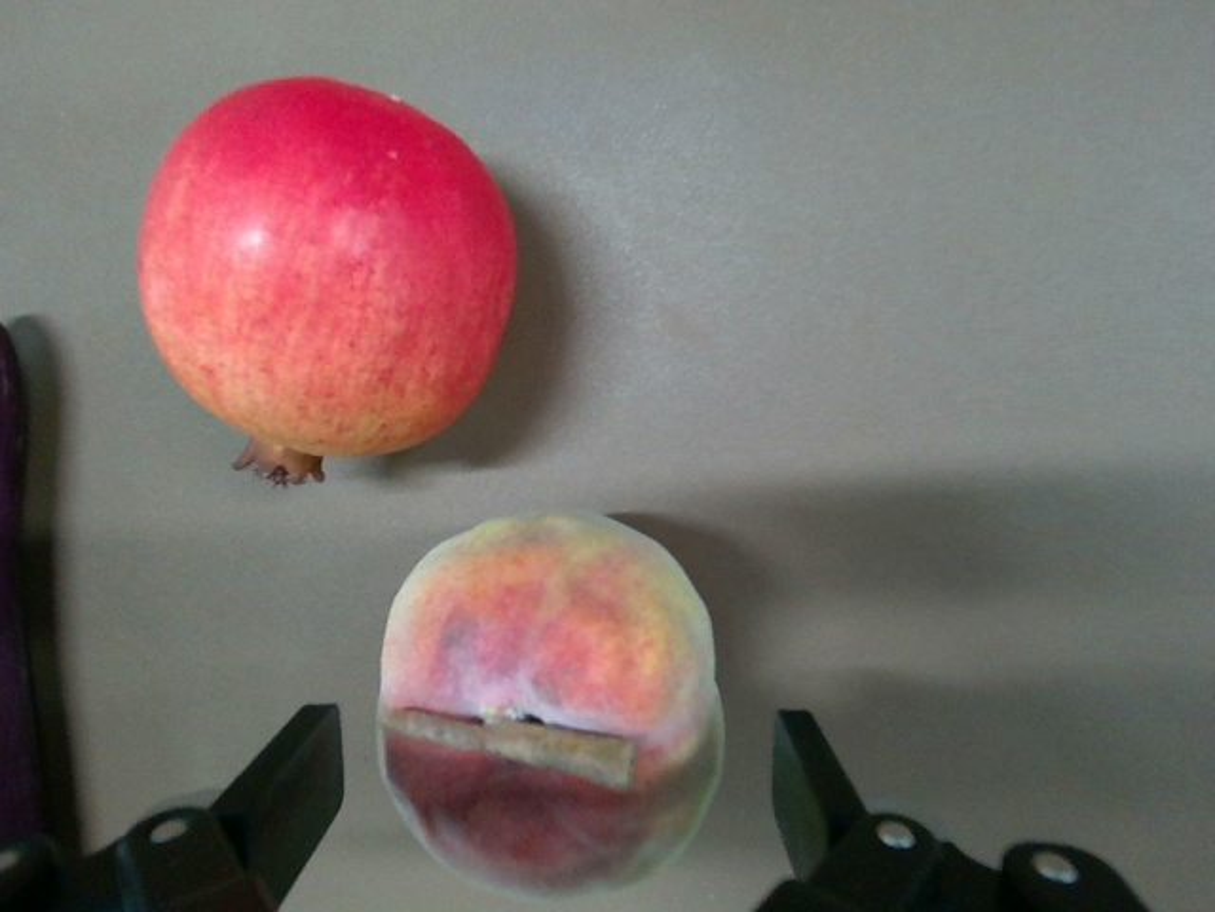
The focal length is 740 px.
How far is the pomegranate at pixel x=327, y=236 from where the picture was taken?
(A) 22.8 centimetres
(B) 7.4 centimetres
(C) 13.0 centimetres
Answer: C
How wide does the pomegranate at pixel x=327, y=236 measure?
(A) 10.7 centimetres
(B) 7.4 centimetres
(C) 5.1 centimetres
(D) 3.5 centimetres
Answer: B
